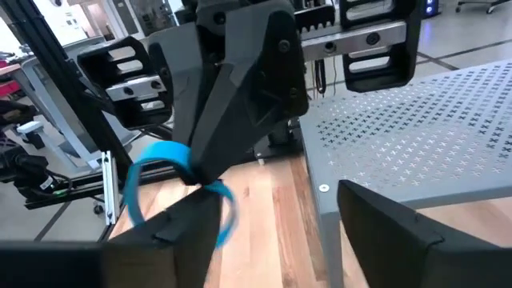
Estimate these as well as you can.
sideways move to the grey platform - right by 0.16 m
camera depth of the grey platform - 0.27 m
